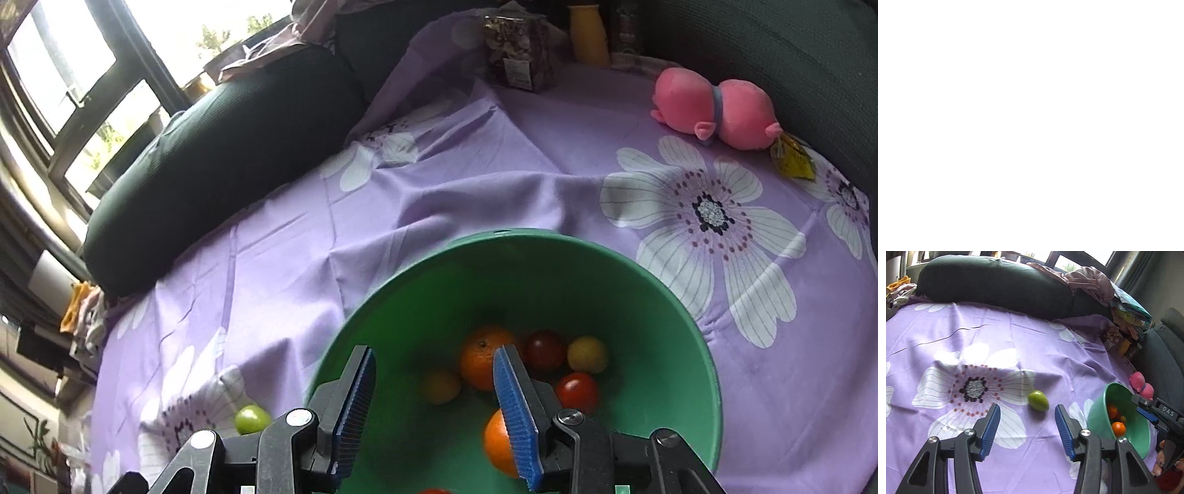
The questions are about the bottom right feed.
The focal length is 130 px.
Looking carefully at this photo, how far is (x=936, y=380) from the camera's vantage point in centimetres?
18.4

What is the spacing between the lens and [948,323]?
0.303 metres

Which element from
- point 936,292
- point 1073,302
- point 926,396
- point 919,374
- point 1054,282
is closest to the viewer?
point 926,396

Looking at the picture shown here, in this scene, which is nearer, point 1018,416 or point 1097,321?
point 1018,416

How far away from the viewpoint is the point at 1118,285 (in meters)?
0.853

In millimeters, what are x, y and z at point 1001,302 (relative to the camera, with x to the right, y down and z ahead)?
(-134, -287, 467)

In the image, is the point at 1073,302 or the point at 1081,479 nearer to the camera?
the point at 1081,479

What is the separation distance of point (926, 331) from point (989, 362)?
22.6cm

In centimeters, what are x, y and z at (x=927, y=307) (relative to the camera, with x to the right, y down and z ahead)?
(-39.4, -24.7, 31.5)

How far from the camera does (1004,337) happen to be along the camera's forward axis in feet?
1.093

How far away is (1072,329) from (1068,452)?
0.557 m

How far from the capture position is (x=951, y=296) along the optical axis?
388 millimetres

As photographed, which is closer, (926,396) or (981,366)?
(926,396)

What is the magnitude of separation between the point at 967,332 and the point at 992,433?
0.287 meters

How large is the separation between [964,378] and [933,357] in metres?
0.082

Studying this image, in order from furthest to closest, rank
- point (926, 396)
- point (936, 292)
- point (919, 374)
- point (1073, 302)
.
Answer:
1. point (1073, 302)
2. point (936, 292)
3. point (919, 374)
4. point (926, 396)

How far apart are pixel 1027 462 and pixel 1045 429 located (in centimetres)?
7.2

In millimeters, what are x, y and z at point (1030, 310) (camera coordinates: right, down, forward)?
(-15, -268, 517)

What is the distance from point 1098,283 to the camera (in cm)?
47.8

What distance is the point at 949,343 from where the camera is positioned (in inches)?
10.25

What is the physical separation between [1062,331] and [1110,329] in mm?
295

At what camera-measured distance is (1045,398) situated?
0.239 metres

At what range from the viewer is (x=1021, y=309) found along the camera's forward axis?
0.505 m
